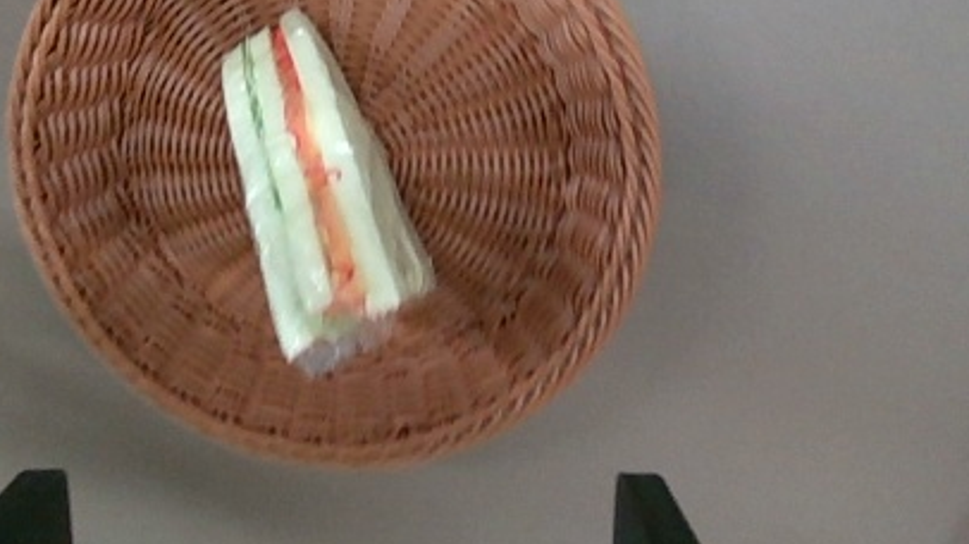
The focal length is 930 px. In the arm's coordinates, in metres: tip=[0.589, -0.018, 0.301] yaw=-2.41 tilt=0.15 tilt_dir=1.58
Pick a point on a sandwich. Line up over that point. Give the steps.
Sandwich: at (323, 201)
Where the gripper would land: (448, 134)
Error right in the picture ≈ -0.045 m
Error up in the picture ≈ -0.010 m
Picture right, in the arm's axes = (cos(yaw), sin(yaw)) = (cos(-2.41), sin(-2.41)) = (-0.744, -0.668)
Picture up, in the arm's axes = (-sin(yaw), cos(yaw)) = (0.668, -0.744)
Move = error right × picture right + error up × picture up = -0.045 × (-0.744, -0.668) + (-0.010) × (0.668, -0.744) = (0.027, 0.037) m
Target = tip + move = (0.589, -0.018) + (0.027, 0.037) = (0.616, 0.019) m
Distance to move = √(0.027² + 0.037²) = 0.046 m
Lined up to begin with (within 0.02 m)? 0.046 ≥ 0.02, so no
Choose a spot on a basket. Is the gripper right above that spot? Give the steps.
Basket: at (115, 60)
Where the gripper would land: (448, 134)
Error right in the picture ≈ -0.158 m
Error up in the picture ≈ 0.035 m
Picture right, in the arm's axes = (cos(yaw), sin(yaw)) = (cos(-2.41), sin(-2.41)) = (-0.744, -0.668)
Picture up, in the arm's axes = (-sin(yaw), cos(yaw)) = (0.668, -0.744)
Move = error right × picture right + error up × picture up = -0.158 × (-0.744, -0.668) + 0.035 × (0.668, -0.744) = (0.141, 0.080) m
Target = tip + move = (0.589, -0.018) + (0.141, 0.080) = (0.730, 0.062) m
Distance to move = √(0.141² + 0.080²) = 0.162 m
Lined up (within 0.02 m)? 0.162 ≥ 0.02, so no
